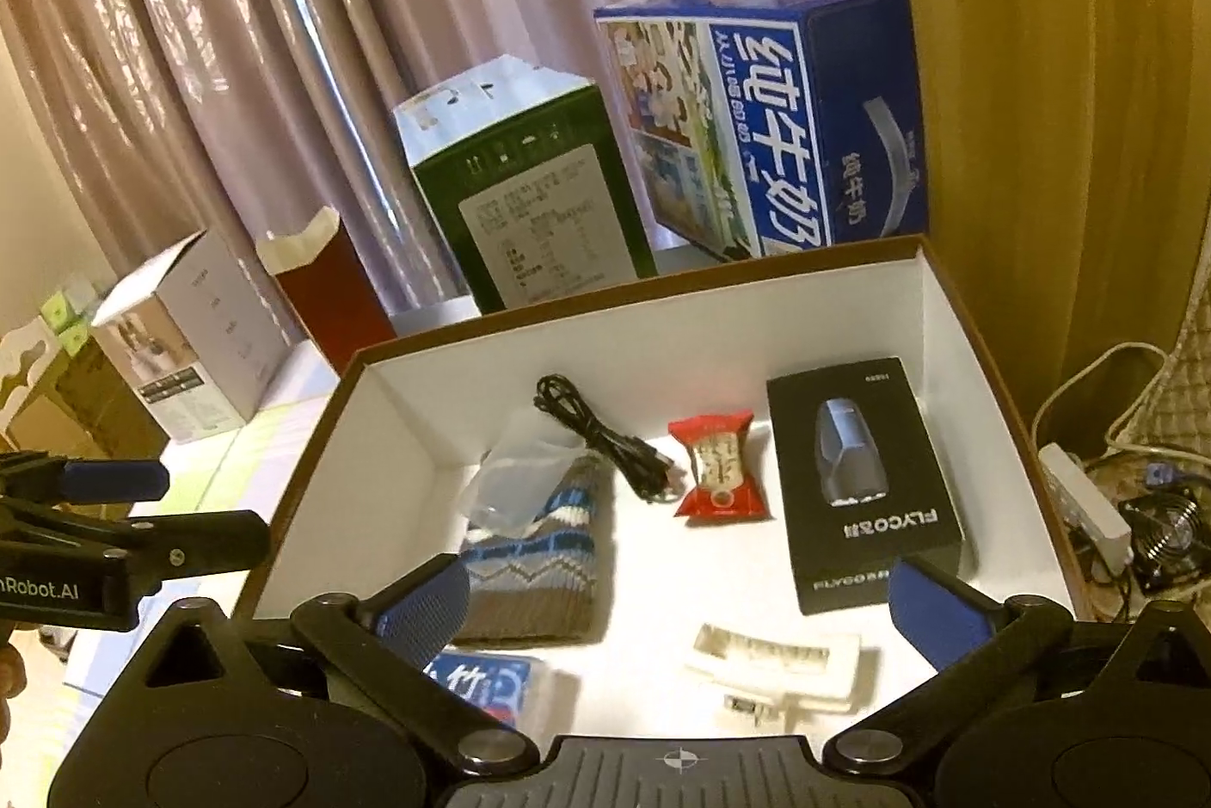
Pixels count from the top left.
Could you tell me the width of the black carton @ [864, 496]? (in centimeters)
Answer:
It measures about 7.8 cm.
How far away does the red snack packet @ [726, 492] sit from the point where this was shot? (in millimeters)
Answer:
It's 349 mm away.
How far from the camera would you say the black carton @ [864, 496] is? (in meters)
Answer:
It's about 0.292 m away.
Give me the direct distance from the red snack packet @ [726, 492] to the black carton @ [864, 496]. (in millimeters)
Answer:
My estimate is 84 mm.
